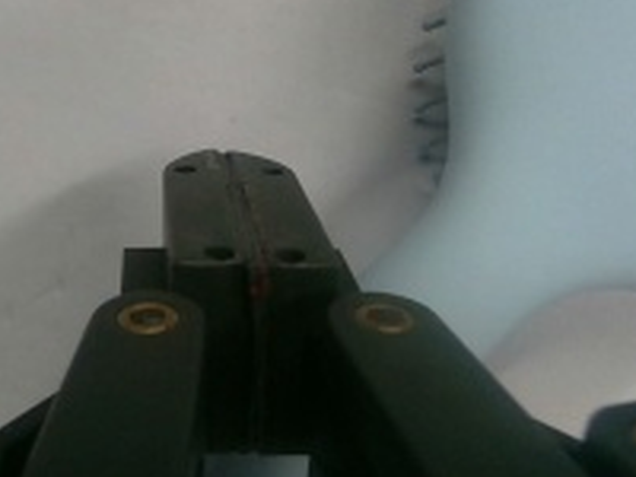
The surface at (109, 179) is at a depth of 11.8 cm.
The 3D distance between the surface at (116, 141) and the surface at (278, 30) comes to 3.7 cm.
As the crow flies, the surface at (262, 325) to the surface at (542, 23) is 5.7 cm.
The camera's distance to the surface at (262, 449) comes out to 8.4 cm.
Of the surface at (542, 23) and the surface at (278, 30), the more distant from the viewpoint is the surface at (278, 30).
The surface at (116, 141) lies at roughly 11.9 cm from the camera.
